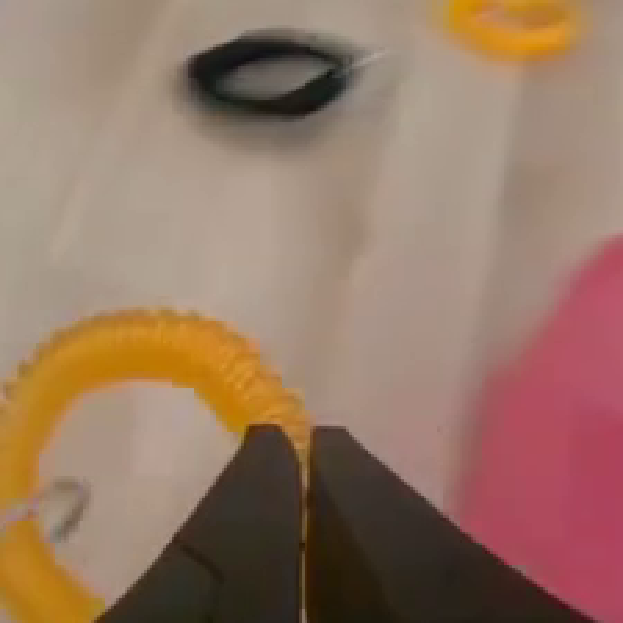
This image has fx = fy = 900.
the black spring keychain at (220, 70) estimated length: 59 mm
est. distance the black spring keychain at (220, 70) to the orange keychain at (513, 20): 133 mm
